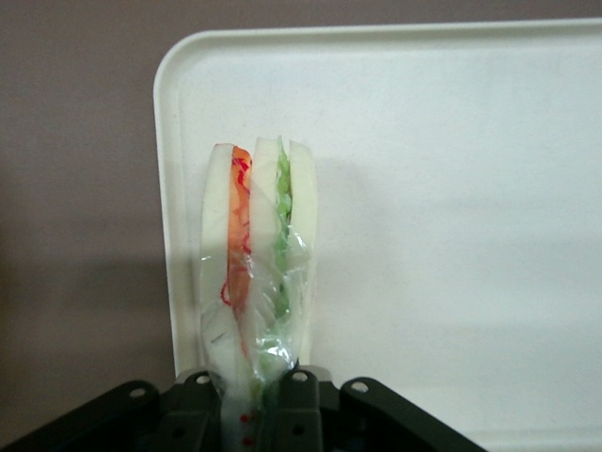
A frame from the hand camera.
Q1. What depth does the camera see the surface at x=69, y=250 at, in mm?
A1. About 227mm.

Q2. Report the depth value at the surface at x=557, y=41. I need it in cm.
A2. About 21.7cm.

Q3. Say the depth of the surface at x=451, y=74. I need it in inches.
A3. About 8.5in.

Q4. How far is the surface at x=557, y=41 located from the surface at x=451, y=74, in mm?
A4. About 66mm.

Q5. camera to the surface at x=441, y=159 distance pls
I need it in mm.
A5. About 222mm.

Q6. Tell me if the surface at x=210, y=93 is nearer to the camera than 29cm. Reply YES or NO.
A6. YES.

